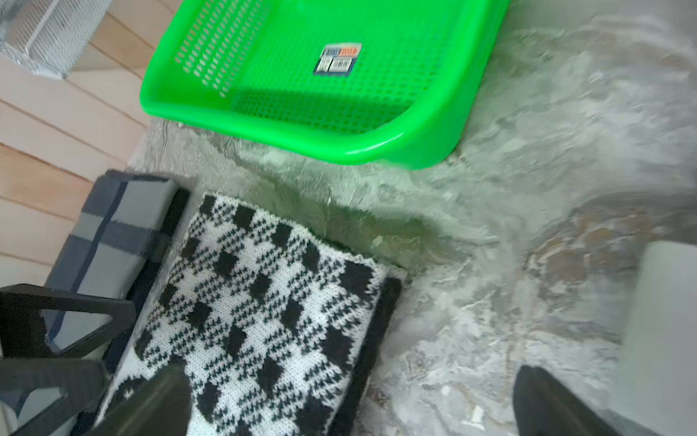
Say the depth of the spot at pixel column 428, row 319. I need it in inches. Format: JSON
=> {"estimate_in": 9.6}
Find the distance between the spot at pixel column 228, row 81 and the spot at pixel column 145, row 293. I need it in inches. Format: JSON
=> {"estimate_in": 9.8}
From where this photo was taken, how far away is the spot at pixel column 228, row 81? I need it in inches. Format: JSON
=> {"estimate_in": 17.3}
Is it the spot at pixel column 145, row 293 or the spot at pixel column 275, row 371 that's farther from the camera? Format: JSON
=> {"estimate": "spot at pixel column 145, row 293"}
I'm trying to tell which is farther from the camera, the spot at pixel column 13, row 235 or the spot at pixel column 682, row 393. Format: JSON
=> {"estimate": "spot at pixel column 13, row 235"}
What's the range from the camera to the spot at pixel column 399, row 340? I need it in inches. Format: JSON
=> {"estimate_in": 9.9}
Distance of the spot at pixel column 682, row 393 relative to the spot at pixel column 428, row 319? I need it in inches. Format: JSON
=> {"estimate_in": 4.9}
